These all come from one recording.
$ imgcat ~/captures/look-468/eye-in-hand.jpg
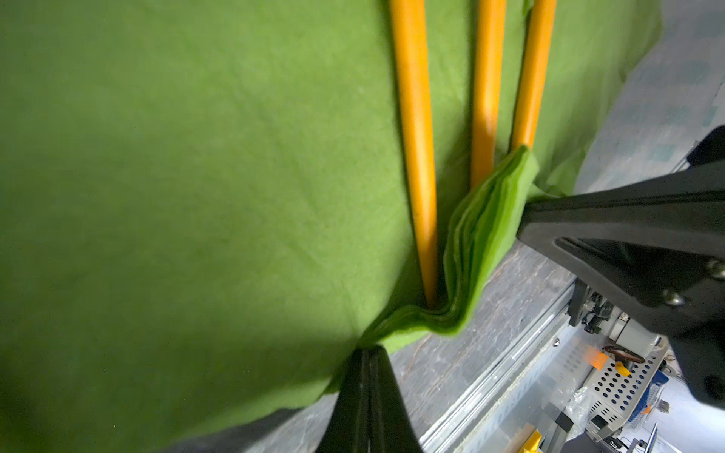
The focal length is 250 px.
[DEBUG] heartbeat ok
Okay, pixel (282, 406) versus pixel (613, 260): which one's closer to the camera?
pixel (282, 406)
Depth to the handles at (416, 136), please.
6.4 cm
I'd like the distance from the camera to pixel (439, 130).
7.5 cm
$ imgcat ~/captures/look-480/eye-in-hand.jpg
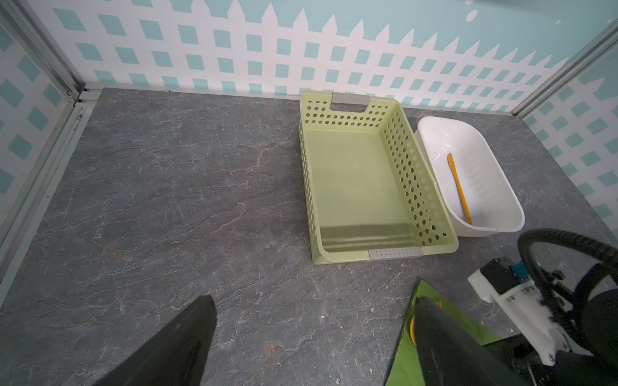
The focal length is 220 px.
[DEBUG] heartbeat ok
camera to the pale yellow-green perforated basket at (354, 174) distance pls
43.4 cm
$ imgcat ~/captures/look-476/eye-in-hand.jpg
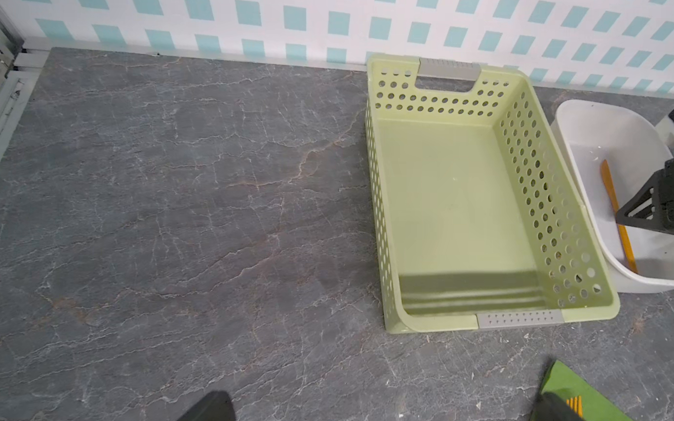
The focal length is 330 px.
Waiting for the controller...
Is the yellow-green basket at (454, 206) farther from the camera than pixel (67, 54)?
no
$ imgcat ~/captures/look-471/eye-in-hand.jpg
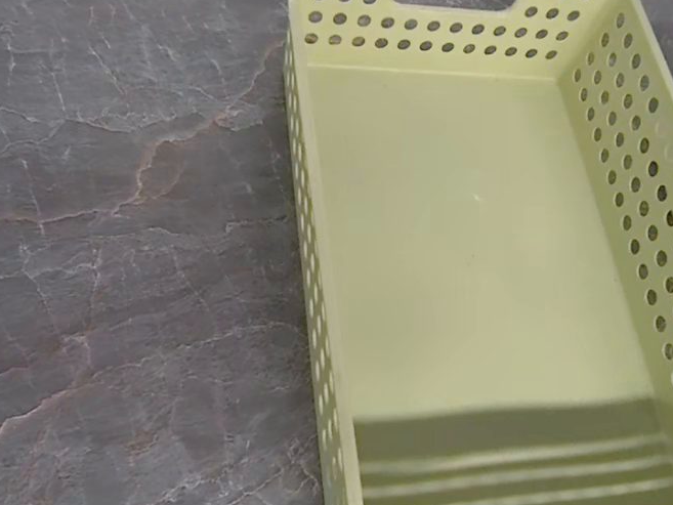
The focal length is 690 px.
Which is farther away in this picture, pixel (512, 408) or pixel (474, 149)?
pixel (474, 149)
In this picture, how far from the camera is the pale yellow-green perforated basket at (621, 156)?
40.4 cm
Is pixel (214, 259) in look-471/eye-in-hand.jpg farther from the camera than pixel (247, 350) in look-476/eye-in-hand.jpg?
yes
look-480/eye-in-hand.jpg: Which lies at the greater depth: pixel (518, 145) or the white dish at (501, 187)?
pixel (518, 145)
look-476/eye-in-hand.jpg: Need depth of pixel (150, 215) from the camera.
36.0 cm
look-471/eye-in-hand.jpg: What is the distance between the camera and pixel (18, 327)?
32.7 cm
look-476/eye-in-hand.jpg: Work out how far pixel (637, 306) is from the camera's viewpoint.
34.6 cm
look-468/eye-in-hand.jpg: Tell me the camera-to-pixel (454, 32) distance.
6.5 cm
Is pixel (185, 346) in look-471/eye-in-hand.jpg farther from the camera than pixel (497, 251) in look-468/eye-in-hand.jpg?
yes
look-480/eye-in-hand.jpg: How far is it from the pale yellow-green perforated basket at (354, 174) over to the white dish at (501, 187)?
29.0 cm
